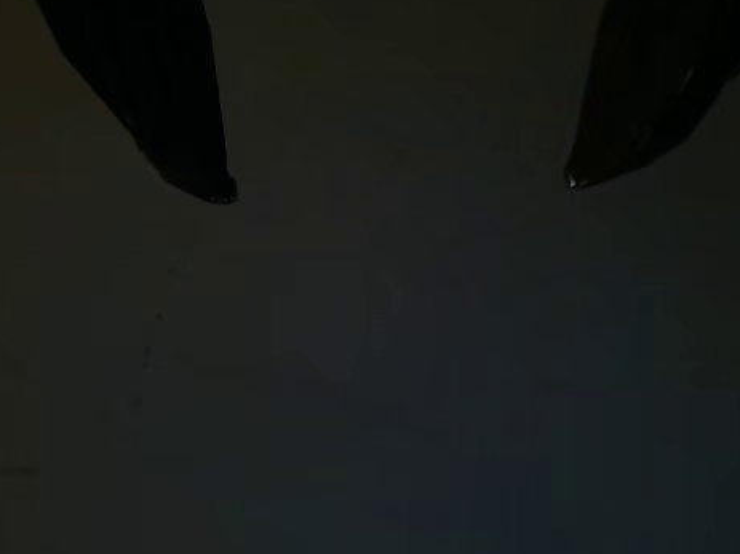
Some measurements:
Relative to the camera, pixel 657,146 sits at a depth of 8.8 cm.
The range from the camera to pixel 628,139 is 9.2 cm.
From the viewpoint of this photo, pixel 582,122 is 10.2 cm away.
The camera sees pixel 617,171 at a depth of 9.7 cm.
Seen from the camera, pixel 614,152 lies at a depth of 9.6 cm.
Relative to the camera, pixel 676,82 sits at a depth of 7.9 cm.
Pixel 657,146 and pixel 651,40 are 1.4 cm apart.
